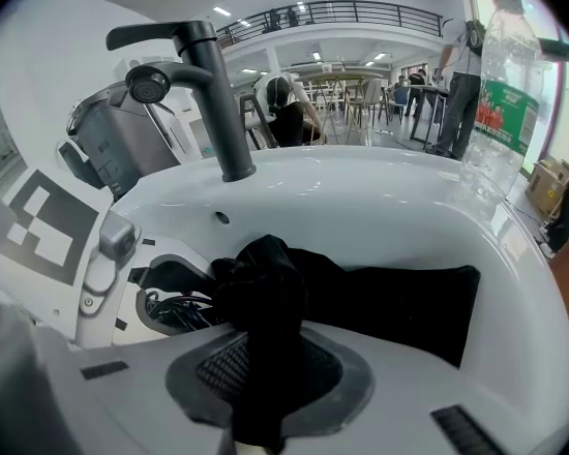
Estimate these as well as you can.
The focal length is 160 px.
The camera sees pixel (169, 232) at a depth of 8.7 in.
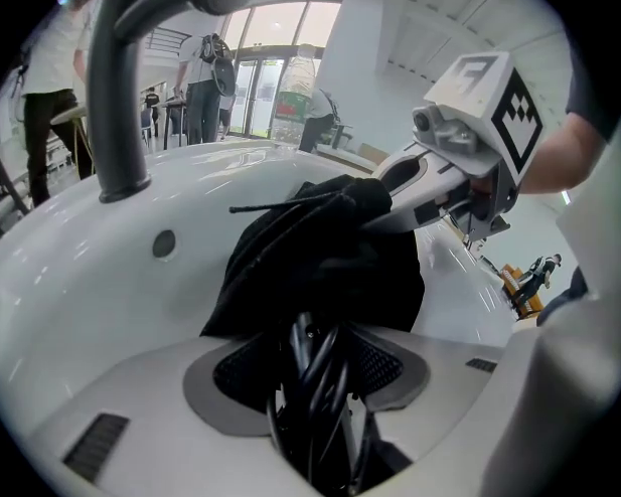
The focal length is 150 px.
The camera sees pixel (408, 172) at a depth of 4.9 in.
